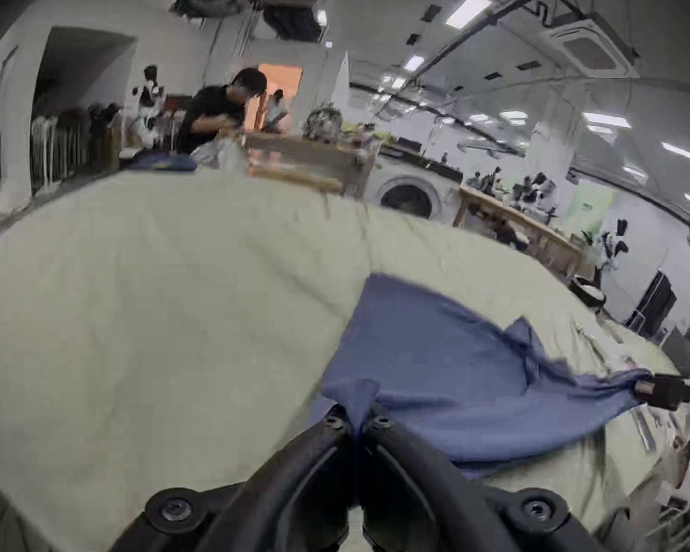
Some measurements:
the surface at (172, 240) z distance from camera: 39.8 cm
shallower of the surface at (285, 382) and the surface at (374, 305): the surface at (285, 382)
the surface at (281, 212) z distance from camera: 64.6 cm
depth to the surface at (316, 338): 31.1 cm
